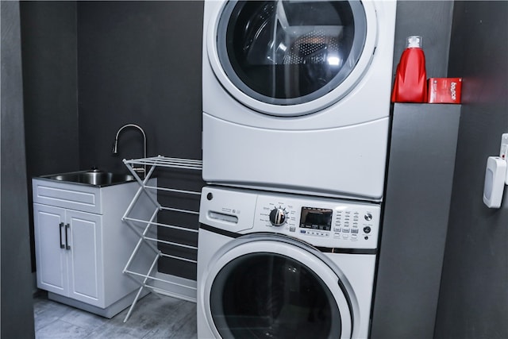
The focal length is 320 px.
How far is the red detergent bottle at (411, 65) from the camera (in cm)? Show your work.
Edges: (409, 36), (408, 103)
True size ≈ 26.9 cm
Size in the image = √((409 − 408)² + (103 − 36)²) = 67 px
Distance from the camera = focal length × true size ÷ size in the image = 320 × 26.9 ÷ 67 = 128.5 cm
